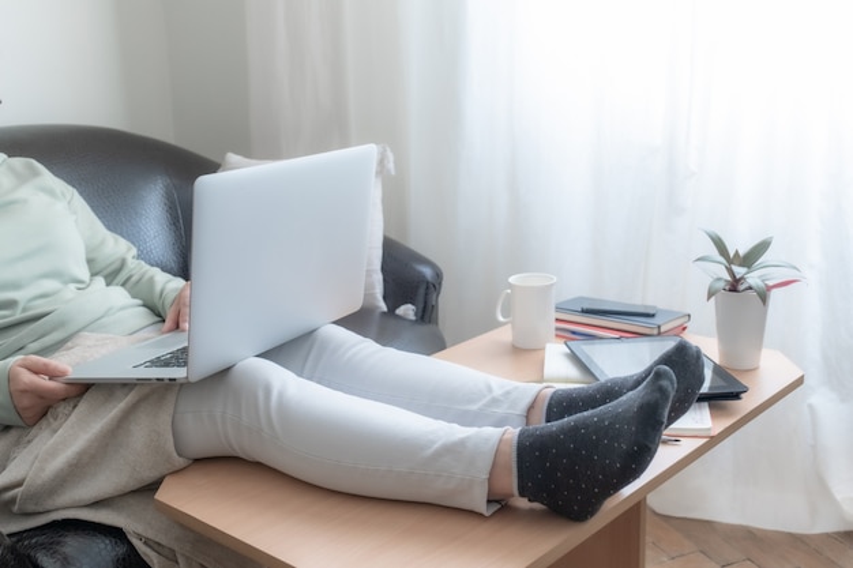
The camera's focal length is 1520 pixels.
> How long would the white flower pot near [740, 328] be if I held it up to a ruler?
0.11 m
> Tell me the distance between the camera and the white flower pot near [740, 328].
2.07 m
> Tell me the width of the grey polka dot sock near [593, 450] in the real world.
0.10 m
> Jaw opening for the white flower pot near [740, 328]?
0.06 m
> Determine whether the white ceramic mug near [529, 308] is narrower than 0.1 m.
yep
> Along its longest axis, how long is the tablet device near [643, 356]?
0.25 m
